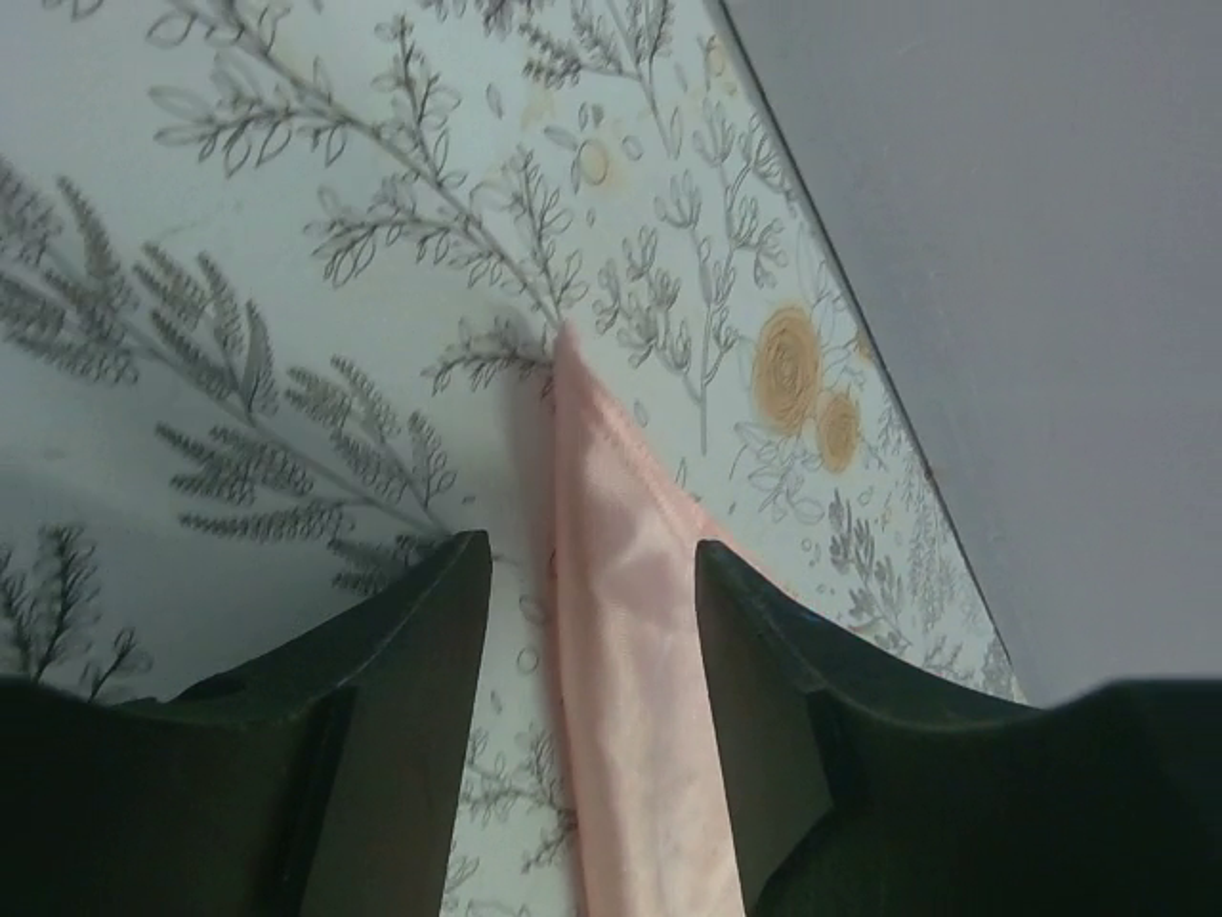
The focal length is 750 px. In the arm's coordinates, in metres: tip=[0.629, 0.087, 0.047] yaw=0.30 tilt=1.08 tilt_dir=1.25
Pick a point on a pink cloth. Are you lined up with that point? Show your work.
Pink cloth: pixel (655, 841)
Where the gripper would land if lowered vertically: (522, 543)
Error right in the image ≈ 0.045 m
Error up in the image ≈ -0.087 m
Image right, in the arm's axes = (cos(yaw), sin(yaw)) = (cos(0.30), sin(0.30)) = (0.955, 0.296)
Image up, in the arm's axes = (-sin(yaw), cos(yaw)) = (-0.296, 0.955)
Move = error right * image right + error up * image up = 0.045 * (0.955, 0.296) + (-0.087) * (-0.296, 0.955) = (0.069, -0.070) m
Goal = tip + move = (0.629, 0.087) + (0.069, -0.070) = (0.698, 0.017) m
Distance to move = sqrt(0.069^2 + (-0.070)^2) = 0.098 m
Lined up (within 0.02 m)? 0.098 >= 0.02, so no
